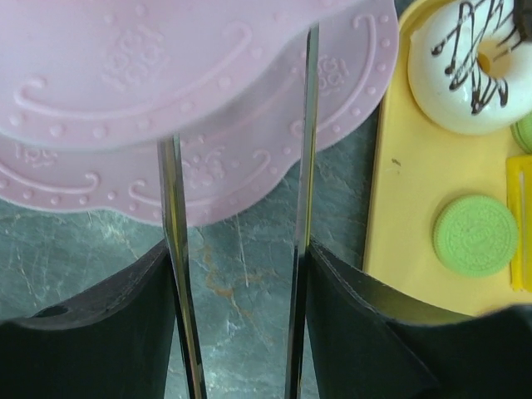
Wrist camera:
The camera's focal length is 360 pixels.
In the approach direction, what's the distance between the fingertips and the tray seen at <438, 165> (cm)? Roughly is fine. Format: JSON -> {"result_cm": 5}
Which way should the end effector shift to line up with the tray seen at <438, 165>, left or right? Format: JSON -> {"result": "right"}
